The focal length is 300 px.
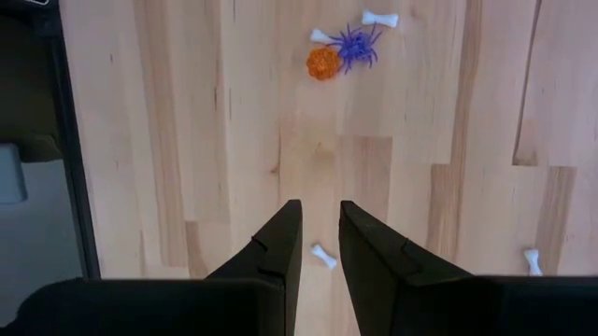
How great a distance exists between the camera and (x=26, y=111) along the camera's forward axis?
0.895 feet

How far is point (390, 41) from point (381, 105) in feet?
0.151

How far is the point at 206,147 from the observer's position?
0.257 m

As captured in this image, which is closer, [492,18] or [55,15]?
[492,18]

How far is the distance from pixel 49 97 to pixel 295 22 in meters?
0.227

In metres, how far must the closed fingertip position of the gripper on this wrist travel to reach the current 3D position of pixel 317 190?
0.140

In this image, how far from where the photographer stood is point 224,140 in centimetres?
25.3

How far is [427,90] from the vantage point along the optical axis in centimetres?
22.0

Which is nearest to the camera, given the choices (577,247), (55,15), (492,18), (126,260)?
(492,18)

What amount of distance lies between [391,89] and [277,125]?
3.56 inches

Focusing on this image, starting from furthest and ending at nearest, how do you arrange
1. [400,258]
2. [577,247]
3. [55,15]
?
[55,15]
[577,247]
[400,258]

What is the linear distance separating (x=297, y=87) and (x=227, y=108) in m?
0.060

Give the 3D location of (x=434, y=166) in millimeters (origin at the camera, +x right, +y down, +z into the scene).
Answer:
(106, 1, 231)

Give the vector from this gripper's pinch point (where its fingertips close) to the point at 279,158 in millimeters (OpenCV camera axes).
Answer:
(-24, -25, 139)

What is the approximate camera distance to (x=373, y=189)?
24.2 cm

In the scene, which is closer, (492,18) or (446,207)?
(492,18)

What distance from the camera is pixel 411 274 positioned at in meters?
0.060

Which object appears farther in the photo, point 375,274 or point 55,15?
point 55,15

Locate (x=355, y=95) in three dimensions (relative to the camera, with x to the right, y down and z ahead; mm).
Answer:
(45, -53, 229)

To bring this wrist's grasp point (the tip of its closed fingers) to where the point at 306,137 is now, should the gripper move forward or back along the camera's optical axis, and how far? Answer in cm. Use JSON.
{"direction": "forward", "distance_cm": 13.3}

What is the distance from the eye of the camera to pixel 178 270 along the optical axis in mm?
287

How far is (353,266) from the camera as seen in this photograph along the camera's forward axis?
0.089 meters

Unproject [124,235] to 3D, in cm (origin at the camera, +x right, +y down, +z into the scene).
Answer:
(-16.4, 6.7, 28.8)

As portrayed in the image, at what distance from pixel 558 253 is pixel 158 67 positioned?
348 millimetres

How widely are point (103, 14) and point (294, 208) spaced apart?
0.256 metres

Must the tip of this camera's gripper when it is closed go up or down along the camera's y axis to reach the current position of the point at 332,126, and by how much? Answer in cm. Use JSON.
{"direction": "up", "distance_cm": 4.9}

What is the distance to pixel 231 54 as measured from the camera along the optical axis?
0.237 metres
